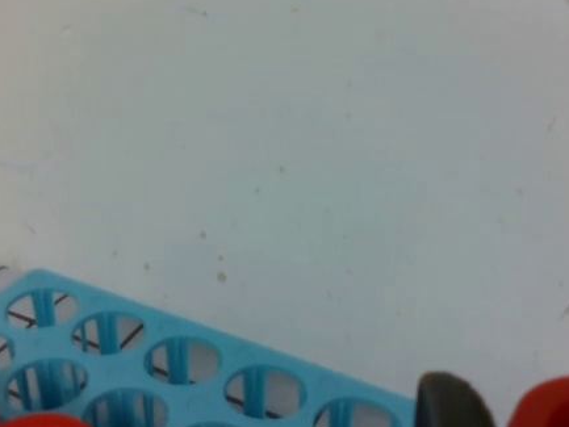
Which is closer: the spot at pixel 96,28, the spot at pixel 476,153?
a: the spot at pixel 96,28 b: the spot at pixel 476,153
b
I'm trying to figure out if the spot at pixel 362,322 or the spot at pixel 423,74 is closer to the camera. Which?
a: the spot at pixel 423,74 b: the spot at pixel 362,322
a
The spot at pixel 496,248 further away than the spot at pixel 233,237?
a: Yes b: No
b
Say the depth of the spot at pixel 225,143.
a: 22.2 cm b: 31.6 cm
b
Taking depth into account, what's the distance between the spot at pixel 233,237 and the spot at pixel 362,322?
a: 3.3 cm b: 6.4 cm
b
